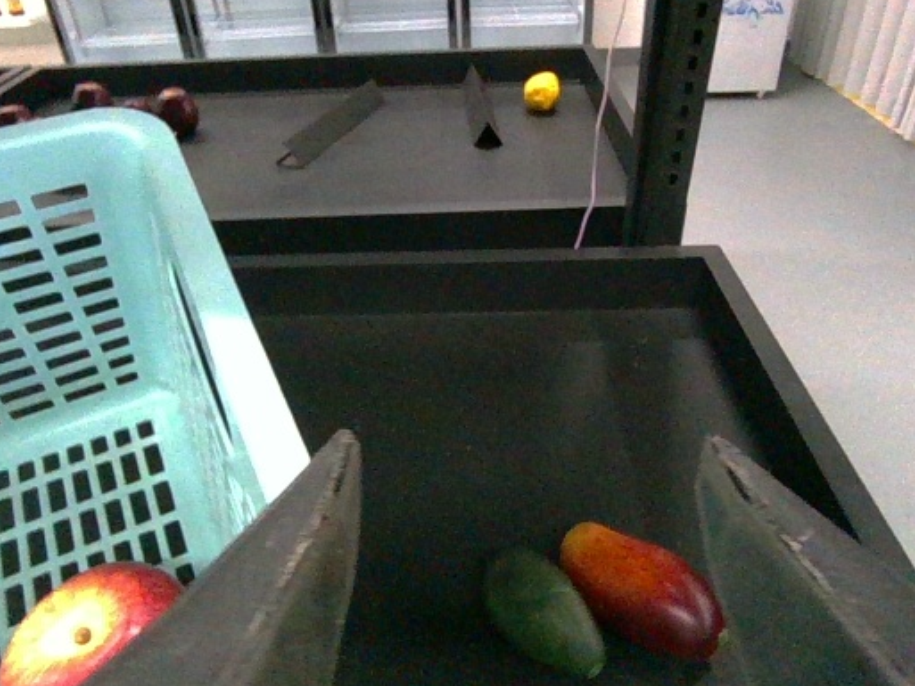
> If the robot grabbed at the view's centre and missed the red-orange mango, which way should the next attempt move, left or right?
right
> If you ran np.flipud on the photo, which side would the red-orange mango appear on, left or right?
right
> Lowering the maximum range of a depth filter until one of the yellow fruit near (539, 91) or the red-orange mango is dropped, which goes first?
the yellow fruit
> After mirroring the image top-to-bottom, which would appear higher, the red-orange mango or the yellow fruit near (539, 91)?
the red-orange mango
